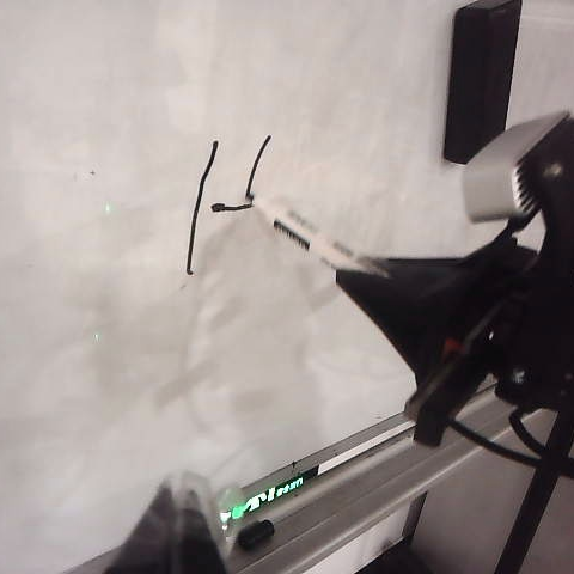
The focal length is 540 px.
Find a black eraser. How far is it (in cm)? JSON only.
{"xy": [486, 26], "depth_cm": 39.3}
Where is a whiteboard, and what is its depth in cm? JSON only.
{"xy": [37, 364], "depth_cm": 30.9}
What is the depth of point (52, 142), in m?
0.263
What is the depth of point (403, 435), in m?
0.650
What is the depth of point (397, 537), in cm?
158.8
